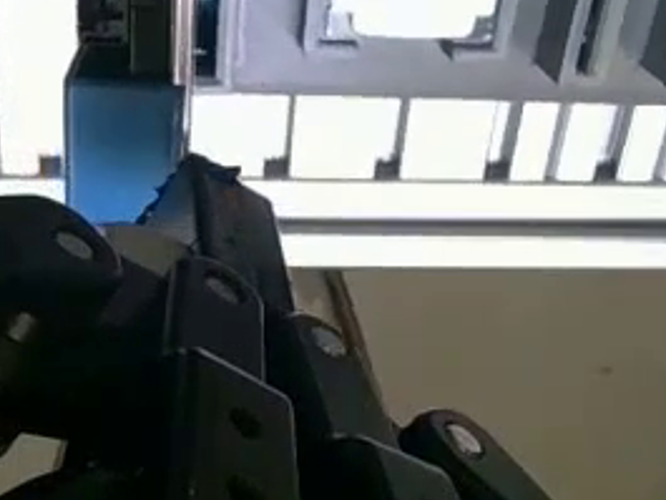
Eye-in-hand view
Question: How far does the camera sit from pixel <365, 438>?
(1) 10.9cm (2) 23.8cm
Answer: 1

Question: Tell me how far it is between pixel <611, 390> and pixel <448, 327>.
(1) 17.1cm (2) 11.6cm (3) 7.9cm (4) 25.1cm
Answer: 4

Question: Which is closer to where the photo was taken from, pixel <448, 327> or pixel <632, 157>?
(1) pixel <448, 327> (2) pixel <632, 157>
Answer: 2

Question: Depth of pixel <611, 390> from the viewer?
(1) 249.3cm (2) 80.3cm (3) 141.5cm
Answer: 3

Question: How far back from the lens is pixel <227, 214>?
(1) 15.4cm (2) 28.4cm (3) 52.3cm
Answer: 1

Question: Let me check the distance from pixel <227, 214> to pixel <365, 438>.
(1) 2.8cm (2) 5.6cm (3) 11.1cm
Answer: 2

Question: Is pixel <340, 154> less than 20cm from the camera?
(1) No (2) Yes
Answer: 1

